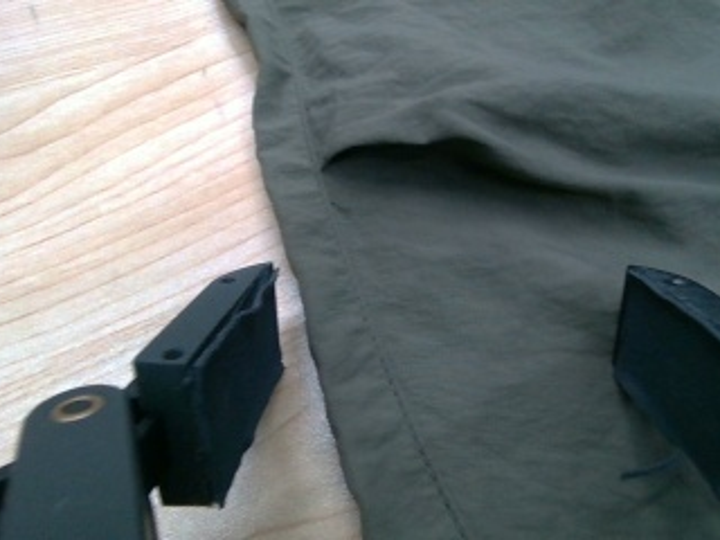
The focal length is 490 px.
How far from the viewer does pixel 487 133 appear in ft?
0.35

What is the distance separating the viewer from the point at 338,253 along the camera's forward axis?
0.12 metres

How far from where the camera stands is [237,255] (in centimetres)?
12.1

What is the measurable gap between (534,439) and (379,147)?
0.253 ft

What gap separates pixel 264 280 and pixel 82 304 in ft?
0.17

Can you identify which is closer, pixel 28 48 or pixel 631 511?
pixel 631 511

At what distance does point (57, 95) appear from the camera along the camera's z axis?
0.15 metres

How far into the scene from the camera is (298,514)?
0.315ft

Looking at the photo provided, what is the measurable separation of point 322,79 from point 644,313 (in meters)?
0.10

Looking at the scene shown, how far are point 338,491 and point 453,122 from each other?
84 mm

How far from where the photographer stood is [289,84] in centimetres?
13.9

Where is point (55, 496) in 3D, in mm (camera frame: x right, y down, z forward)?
(-31, 23, 52)

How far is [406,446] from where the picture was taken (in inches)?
3.27

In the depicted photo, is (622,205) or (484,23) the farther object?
(484,23)

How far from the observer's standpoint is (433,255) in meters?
0.10

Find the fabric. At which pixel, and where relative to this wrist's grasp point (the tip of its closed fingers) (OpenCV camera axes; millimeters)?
[559, 169], offset (22, -29, -12)

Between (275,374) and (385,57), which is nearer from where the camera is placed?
(275,374)

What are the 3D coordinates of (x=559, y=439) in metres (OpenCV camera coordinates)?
(0.035, 0.030, 0.082)
